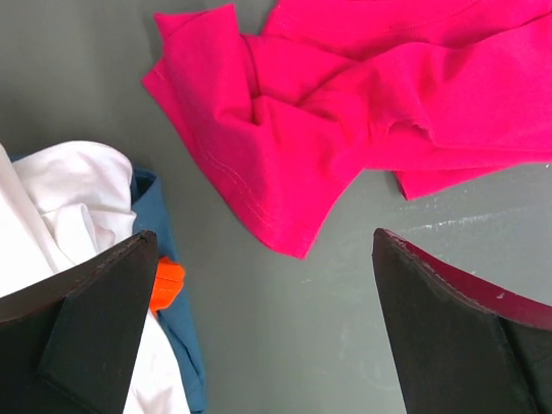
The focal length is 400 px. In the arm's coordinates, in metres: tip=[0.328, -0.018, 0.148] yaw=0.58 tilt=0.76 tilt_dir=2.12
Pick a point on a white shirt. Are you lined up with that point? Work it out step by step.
White shirt: at (0, 209)
Going straight down, the gripper lands at: (261, 200)
Error right in the picture ≈ -0.123 m
Error up in the picture ≈ 0.006 m (as if seen from straight overhead; perspective puts the point's pixel below the landing spot)
Picture right, in the arm's axes = (cos(yaw), sin(yaw)) = (cos(0.58), sin(0.58)) = (0.836, 0.548)
Picture up, in the arm's axes = (-sin(yaw), cos(yaw)) = (-0.548, 0.836)
Move = error right * picture right + error up * picture up = -0.123 * (0.836, 0.548) + 0.006 * (-0.548, 0.836) = (-0.106, -0.062) m
New position = tip + move = (0.328, -0.018) + (-0.106, -0.062) = (0.222, -0.080) m
Distance to move = sqrt((-0.106)^2 + (-0.062)^2) = 0.123 m
Lined up (within 0.02 m)? 0.123 >= 0.02, so no
